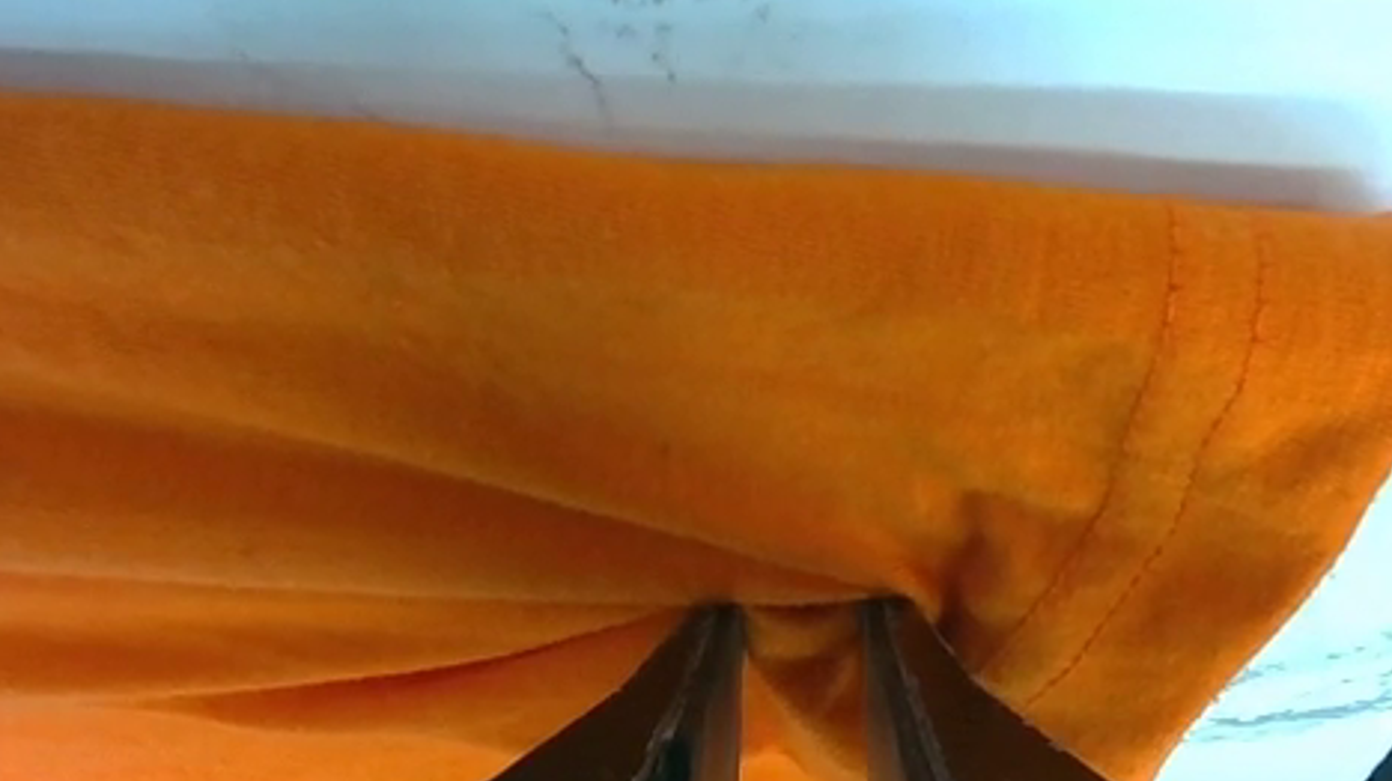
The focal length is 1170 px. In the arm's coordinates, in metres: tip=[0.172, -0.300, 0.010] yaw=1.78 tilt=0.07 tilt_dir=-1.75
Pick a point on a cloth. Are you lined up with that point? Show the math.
Cloth: at (296, 457)
Where the gripper would land: (799, 606)
Offset right in the image ≈ -0.052 m
Offset up in the image ≈ 0.033 m
Image right, in the arm's axes = (cos(yaw), sin(yaw)) = (cos(1.78), sin(1.78)) = (-0.208, 0.978)
Image up, in the arm's axes = (-sin(yaw), cos(yaw)) = (-0.978, -0.208)
Move = offset right × image right + offset up × image up = -0.052 × (-0.208, 0.978) + 0.033 × (-0.978, -0.208) = (-0.021, -0.058) m
Target = tip + move = (0.172, -0.300) + (-0.021, -0.058) = (0.151, -0.358) m
Length of the move = √((-0.021)² + (-0.058)²) = 0.062 m
Lined up (within 0.02 m)? 0.062 ≥ 0.02, so no
